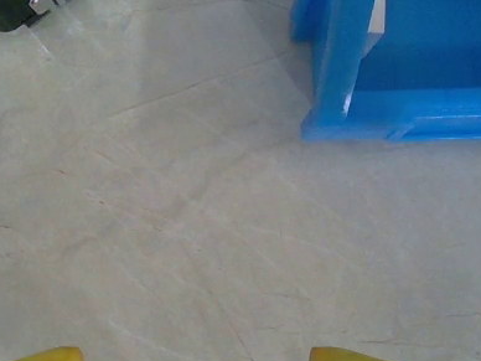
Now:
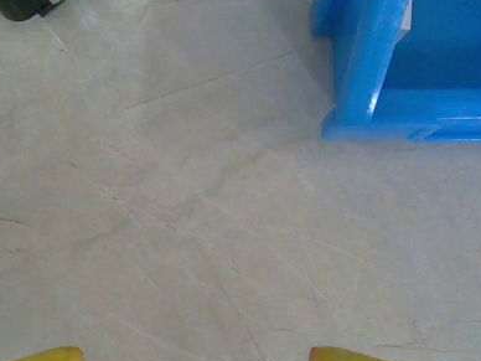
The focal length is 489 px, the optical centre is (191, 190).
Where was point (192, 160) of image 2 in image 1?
[177, 164]
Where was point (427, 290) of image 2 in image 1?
[408, 287]
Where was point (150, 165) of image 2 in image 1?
[136, 169]
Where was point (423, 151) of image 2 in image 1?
[402, 151]
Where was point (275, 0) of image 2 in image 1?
[255, 7]
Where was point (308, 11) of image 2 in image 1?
[287, 17]
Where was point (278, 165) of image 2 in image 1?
[261, 167]
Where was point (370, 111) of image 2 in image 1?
[344, 111]
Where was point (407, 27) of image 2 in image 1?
[379, 31]
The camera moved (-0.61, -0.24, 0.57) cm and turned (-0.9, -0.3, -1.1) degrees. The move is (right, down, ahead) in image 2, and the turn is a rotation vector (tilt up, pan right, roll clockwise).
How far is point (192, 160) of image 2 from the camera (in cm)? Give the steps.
Match in image 1: (177, 164)
Lens distortion: small
With the camera's turn undone = (177, 164) rotated by (0.9, 0.3, 1.1) degrees = (180, 156)
Parallax in x = 180 - 192 = -12 px
Pixels from centre = 180 - 191 = -11 px
Depth = (focal length * move right - pixels from centre * move ahead) / parallax = (489 * (-0.61) - (-11) * 0.57) / (-12) = (-298.29 - (-6.27)) / (-12) = -292.02 / (-12) = 24.3 cm
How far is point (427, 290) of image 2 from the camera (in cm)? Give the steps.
Match in image 1: (408, 287)
Lens distortion: small
With the camera's turn undone = (408, 287) rotated by (0.9, 0.3, 1.1) degrees = (409, 283)
Parallax in x = 409 - 427 = -18 px
Pixels from centre = 409 - 191 = 218 px
Depth = (focal length * move right - pixels from centre * move ahead) / parallax = (489 * (-0.61) - 218 * 0.57) / (-18) = (-298.29 - 124.26) / (-18) = -422.55 / (-18) = 23.5 cm
